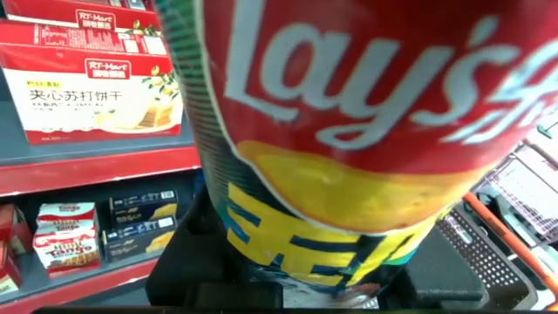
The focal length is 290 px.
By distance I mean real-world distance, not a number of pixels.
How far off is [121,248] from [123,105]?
0.401 meters

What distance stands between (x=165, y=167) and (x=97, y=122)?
11.7 cm

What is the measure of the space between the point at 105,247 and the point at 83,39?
0.460 metres

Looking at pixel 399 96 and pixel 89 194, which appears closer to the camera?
pixel 399 96

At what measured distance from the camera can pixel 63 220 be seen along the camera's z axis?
588 millimetres

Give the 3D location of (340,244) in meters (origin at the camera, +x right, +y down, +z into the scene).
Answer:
(0.014, 0.019, 0.062)

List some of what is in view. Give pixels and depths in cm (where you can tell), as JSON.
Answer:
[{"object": "chip can", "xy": [349, 131], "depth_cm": 4.5}, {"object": "mesh cart", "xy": [488, 257]}]

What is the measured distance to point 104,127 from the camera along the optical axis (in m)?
0.410

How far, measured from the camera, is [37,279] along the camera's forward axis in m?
0.612

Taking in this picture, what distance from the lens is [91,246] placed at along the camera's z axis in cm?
59.9

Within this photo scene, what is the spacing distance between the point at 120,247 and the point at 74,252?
0.281 feet

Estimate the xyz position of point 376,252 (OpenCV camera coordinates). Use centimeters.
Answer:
(2.2, 2.2, 6.5)

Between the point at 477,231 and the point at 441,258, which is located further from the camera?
the point at 477,231

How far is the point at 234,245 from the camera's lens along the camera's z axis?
2.96 inches

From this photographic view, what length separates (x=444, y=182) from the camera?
50 mm

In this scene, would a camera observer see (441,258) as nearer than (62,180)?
Yes

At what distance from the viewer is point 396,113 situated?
0.138ft

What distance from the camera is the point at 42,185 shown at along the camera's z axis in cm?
38.6
